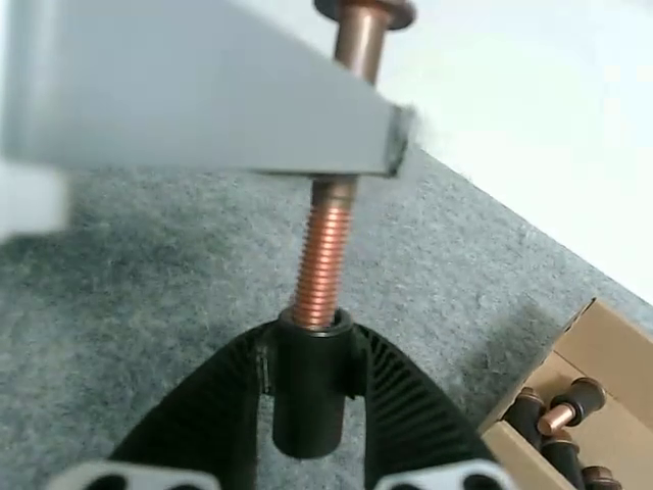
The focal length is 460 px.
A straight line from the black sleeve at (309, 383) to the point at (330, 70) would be seventy-three millimetres long.
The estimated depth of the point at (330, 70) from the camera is seventy-eight millimetres.
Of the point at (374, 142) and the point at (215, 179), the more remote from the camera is the point at (215, 179).
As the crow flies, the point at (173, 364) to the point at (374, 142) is one hundred sixty-three millimetres.
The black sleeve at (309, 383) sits one hundred fourteen millimetres from the camera.
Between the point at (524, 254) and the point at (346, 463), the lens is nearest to the point at (346, 463).
